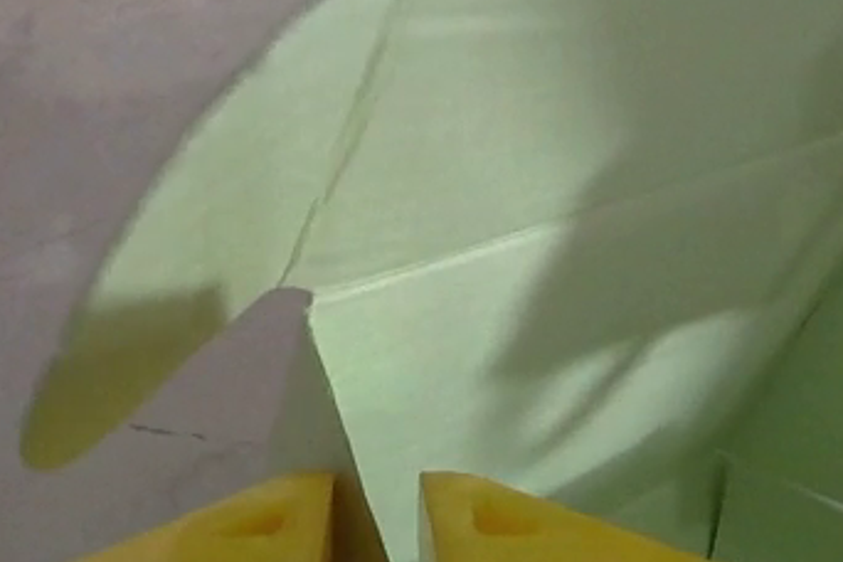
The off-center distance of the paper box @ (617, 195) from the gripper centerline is 0.029 meters right.
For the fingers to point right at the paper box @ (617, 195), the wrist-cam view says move up.
